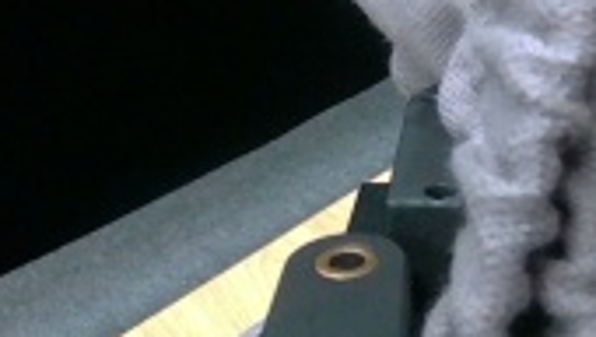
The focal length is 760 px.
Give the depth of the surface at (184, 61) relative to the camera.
~117.4 centimetres.

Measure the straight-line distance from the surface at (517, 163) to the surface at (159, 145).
~117.2 centimetres.

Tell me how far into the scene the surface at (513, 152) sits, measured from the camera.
~5.9 centimetres.

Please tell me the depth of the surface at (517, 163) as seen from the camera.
~5.9 centimetres.

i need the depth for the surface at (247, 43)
~121.5 centimetres.

